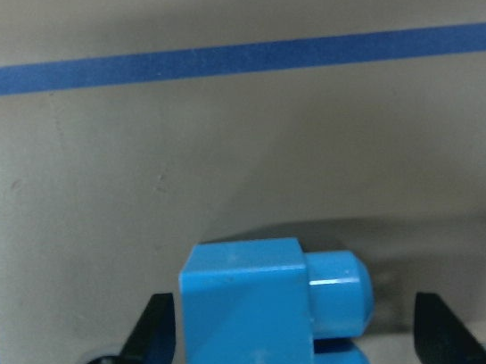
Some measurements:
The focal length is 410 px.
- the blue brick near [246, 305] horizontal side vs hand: left
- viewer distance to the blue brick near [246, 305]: 12.1 cm
